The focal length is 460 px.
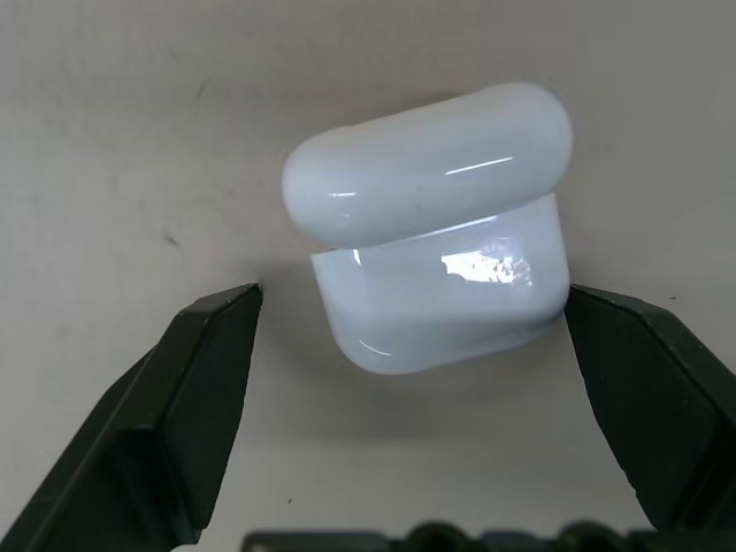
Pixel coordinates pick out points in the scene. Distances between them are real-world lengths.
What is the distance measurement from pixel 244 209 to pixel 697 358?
3.54 inches

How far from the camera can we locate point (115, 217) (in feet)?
0.34

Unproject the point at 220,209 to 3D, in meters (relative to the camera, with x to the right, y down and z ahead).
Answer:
(-0.034, -0.016, 0.104)

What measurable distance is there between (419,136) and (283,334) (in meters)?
0.06

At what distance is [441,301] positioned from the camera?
0.09 m

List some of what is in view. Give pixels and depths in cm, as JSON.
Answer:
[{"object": "white case", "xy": [443, 259], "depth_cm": 8.5}]

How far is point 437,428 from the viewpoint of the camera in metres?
0.11

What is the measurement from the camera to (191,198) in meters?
0.10

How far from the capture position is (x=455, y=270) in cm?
8.5

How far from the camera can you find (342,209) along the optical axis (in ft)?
0.25

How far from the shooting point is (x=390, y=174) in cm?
7.4

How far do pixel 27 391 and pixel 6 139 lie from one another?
62 mm

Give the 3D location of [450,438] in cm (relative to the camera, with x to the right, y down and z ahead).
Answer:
(1.9, 3.8, 10.6)

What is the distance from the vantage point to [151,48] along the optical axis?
0.10 m

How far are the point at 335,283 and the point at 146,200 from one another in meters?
0.05
